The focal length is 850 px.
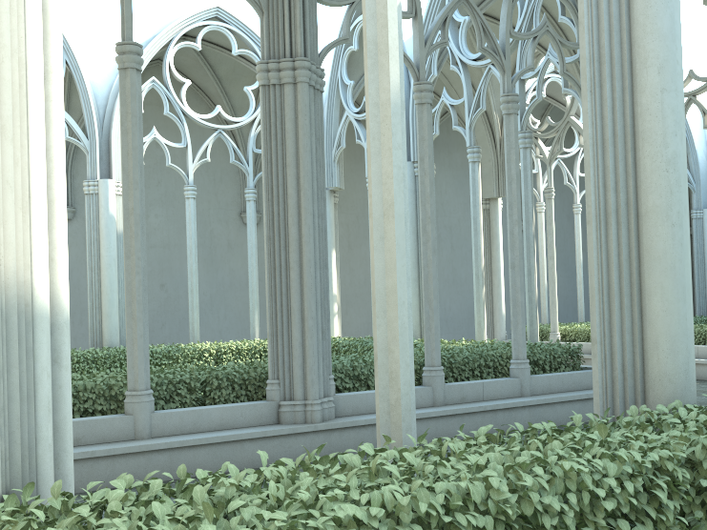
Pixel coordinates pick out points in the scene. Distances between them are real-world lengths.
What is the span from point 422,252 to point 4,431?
23.1 feet

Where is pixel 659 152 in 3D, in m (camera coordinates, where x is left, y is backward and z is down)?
(-1.67, -4.56, -0.62)

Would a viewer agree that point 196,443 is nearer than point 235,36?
Yes

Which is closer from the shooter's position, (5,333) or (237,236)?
(5,333)

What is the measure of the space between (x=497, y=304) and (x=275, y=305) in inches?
492

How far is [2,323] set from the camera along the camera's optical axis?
2.93m

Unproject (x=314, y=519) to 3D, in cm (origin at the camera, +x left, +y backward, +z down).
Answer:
(12, -261, 79)

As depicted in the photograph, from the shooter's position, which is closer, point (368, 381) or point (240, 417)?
point (240, 417)

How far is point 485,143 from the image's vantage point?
20.4 metres

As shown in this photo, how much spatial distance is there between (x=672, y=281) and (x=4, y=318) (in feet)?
10.9

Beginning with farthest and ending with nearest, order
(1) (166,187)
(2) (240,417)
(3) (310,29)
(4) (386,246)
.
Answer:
(1) (166,187)
(3) (310,29)
(2) (240,417)
(4) (386,246)

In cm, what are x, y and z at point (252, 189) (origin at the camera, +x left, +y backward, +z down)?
(208, -1773, -157)

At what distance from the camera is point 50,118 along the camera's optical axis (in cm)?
329

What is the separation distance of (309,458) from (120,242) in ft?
45.2

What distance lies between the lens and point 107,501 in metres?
2.91

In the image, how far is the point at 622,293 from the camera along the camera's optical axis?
4628mm

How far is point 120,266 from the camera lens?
16.3 m

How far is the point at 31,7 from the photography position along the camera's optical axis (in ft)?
10.5

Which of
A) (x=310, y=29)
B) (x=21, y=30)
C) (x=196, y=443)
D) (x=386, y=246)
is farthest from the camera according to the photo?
(x=310, y=29)

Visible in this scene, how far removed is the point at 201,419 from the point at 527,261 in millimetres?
6104

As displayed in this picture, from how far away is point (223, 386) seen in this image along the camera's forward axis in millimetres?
8750

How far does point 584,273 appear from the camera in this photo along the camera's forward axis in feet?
91.3

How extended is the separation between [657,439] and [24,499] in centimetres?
258
